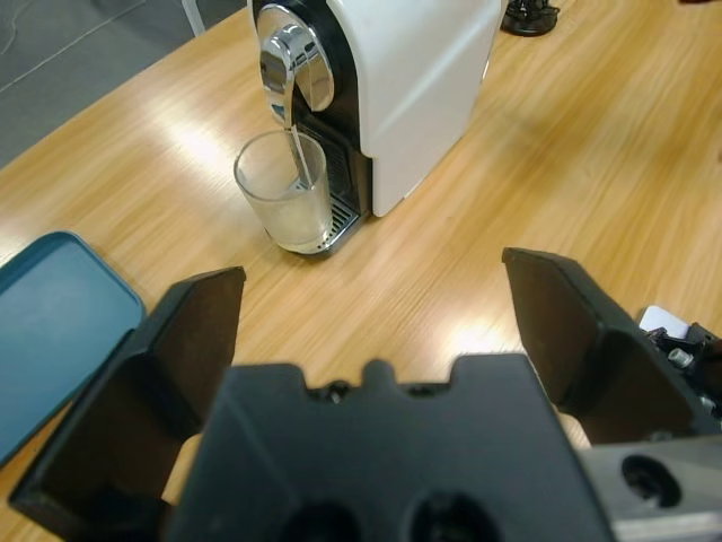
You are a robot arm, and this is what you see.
Jaw opening for the cup?
6.4 cm
Report the longest visible dimension of the cup.
10.2 cm
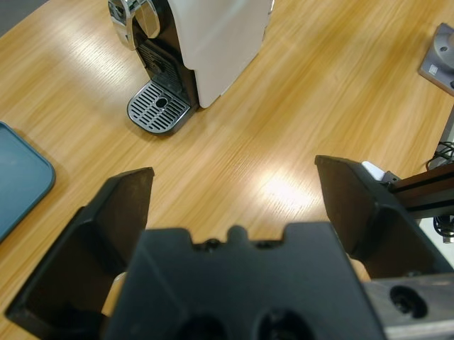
Jaw opening for the drip tray?
8.8 cm
